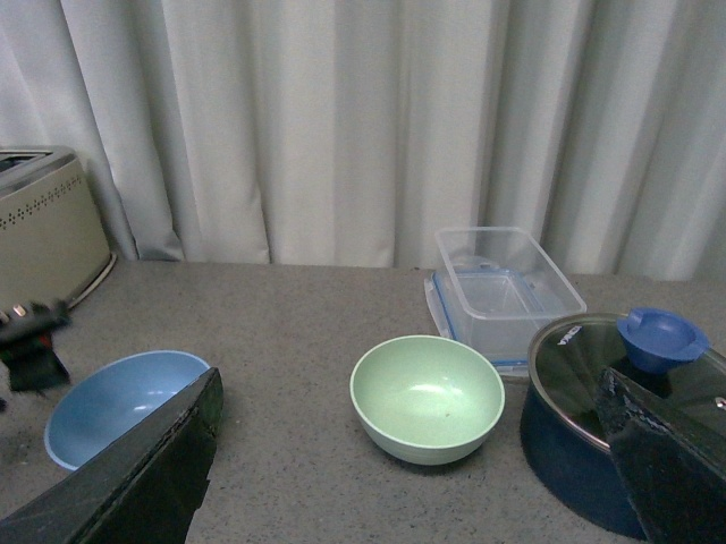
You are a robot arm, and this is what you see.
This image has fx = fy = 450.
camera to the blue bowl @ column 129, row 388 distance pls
427 millimetres
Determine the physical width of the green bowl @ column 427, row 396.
129 millimetres
